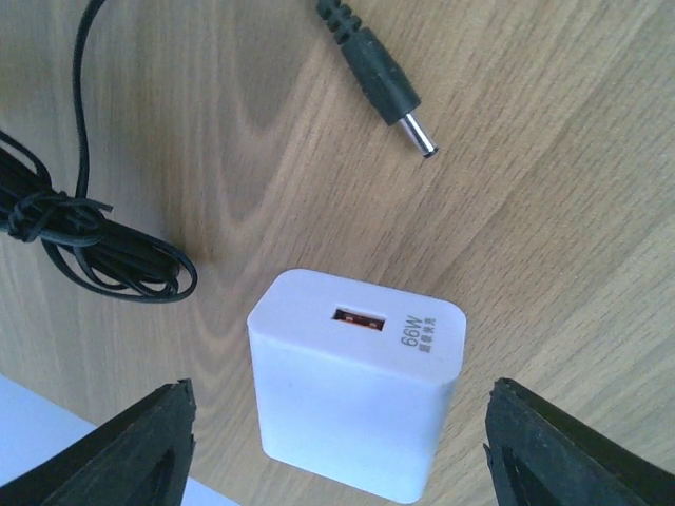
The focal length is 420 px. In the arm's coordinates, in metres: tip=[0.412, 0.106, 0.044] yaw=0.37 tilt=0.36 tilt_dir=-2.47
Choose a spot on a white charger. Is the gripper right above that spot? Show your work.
White charger: at (357, 358)
Spot straight below the gripper: (341, 399)
Gap right in the image ≈ 0.003 m
Gap up in the image ≈ 0.014 m
Image right, in the arm's axes = (cos(yaw), sin(yaw)) = (cos(0.37), sin(0.37)) = (0.932, 0.362)
Image up, in the arm's axes = (-sin(yaw), cos(yaw)) = (-0.362, 0.932)
Move = gap right * image right + gap up * image up = 0.003 * (0.932, 0.362) + 0.014 * (-0.362, 0.932) = (-0.002, 0.014) m
Target = tip + move = (0.412, 0.106) + (-0.002, 0.014) = (0.410, 0.120) m
Distance to move = sqrt((-0.002)^2 + 0.014^2) = 0.014 m
Lined up (within 0.02 m)? 0.014 < 0.02, so yes
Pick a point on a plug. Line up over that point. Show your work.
Plug: at (387, 89)
Spot straight below the gripper: (341, 399)
Gap right in the image ≈ 0.003 m
Gap up in the image ≈ 0.065 m
Image right, in the arm's axes = (cos(yaw), sin(yaw)) = (cos(0.37), sin(0.37)) = (0.932, 0.362)
Image up, in the arm's axes = (-sin(yaw), cos(yaw)) = (-0.362, 0.932)
Move = gap right * image right + gap up * image up = 0.003 * (0.932, 0.362) + 0.065 * (-0.362, 0.932) = (-0.021, 0.062) m
Target = tip + move = (0.412, 0.106) + (-0.021, 0.062) = (0.391, 0.168) m
Distance to move = sqrt((-0.021)^2 + 0.062^2) = 0.065 m
Lined up before moving (within 0.02 m)? 0.065 >= 0.02, so no
